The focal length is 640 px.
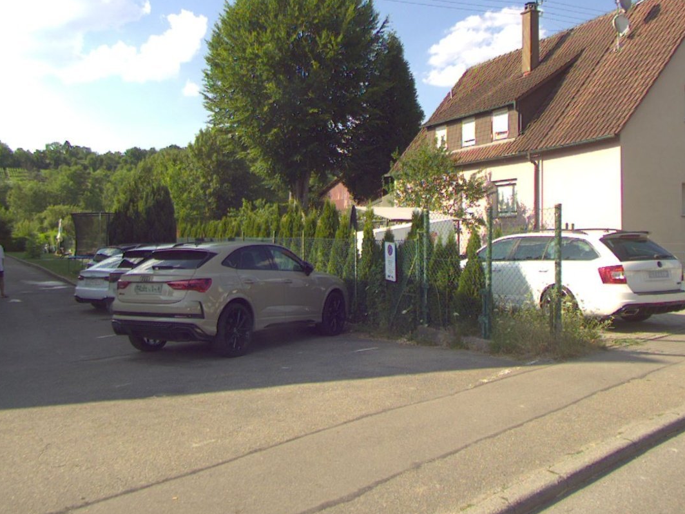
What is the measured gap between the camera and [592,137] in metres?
20.2

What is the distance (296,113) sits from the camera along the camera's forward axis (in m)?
38.0

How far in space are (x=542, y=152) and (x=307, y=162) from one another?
61.0ft

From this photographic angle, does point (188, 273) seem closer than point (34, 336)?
Yes

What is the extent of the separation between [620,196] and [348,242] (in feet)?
35.4

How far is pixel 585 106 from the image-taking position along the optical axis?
71.9ft

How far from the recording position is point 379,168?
144ft

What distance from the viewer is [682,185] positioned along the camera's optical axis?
20.5 metres

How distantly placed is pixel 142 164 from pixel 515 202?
5163 cm

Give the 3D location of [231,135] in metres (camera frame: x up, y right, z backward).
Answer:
(8.09, -7.72, -43.40)

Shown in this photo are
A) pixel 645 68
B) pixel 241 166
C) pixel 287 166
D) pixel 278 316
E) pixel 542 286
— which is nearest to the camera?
pixel 278 316

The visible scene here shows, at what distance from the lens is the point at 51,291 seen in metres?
19.3

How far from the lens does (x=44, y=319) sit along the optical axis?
13308 millimetres

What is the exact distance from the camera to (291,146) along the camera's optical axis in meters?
38.4

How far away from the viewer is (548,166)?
73.3 feet

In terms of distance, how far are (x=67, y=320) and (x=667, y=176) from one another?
17444mm

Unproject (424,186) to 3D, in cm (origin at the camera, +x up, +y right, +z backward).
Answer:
(245, 286, -2323)

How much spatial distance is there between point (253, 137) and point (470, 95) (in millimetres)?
13743

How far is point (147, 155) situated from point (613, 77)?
54984mm

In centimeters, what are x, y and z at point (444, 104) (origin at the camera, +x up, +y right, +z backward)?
(723, 494, -3214)

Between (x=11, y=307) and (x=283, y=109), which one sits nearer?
(x=11, y=307)

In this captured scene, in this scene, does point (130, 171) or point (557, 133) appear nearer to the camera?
point (557, 133)

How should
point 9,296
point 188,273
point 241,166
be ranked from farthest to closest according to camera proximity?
point 241,166
point 9,296
point 188,273
